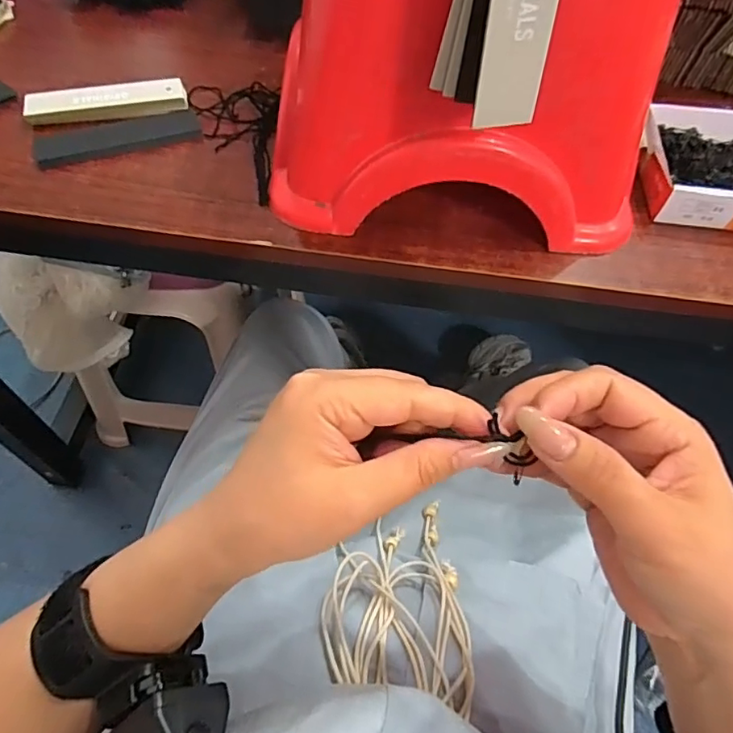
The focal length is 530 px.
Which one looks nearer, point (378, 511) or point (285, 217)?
point (378, 511)

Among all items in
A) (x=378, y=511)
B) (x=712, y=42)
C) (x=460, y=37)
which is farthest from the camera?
(x=712, y=42)

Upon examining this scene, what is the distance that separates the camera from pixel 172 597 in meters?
0.20

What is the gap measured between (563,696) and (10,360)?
125.9 centimetres

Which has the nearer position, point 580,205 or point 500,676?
point 500,676

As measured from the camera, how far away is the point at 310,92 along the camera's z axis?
32.9 cm

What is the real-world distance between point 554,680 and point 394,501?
0.670 feet

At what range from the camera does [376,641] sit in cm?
29.9

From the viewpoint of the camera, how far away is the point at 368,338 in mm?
1178

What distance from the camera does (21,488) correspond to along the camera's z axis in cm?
96.7

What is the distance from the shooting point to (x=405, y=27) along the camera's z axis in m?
0.28

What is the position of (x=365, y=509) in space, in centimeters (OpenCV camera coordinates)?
(-0.1, 4.9, 18.6)

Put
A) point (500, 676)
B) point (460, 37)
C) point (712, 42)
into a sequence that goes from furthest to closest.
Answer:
point (712, 42), point (500, 676), point (460, 37)

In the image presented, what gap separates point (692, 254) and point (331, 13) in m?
0.29

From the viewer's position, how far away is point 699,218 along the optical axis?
1.287 ft

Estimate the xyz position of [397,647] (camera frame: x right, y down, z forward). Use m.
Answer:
(0.016, 0.152, 0.297)

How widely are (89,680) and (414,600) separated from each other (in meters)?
0.19

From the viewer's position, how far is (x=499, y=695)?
287 millimetres

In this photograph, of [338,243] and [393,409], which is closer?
[393,409]

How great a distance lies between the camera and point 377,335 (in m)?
1.18

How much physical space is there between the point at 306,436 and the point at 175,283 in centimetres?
58.0

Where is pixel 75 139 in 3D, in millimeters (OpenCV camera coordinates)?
(-236, -184, 410)

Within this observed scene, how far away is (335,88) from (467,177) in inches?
3.79
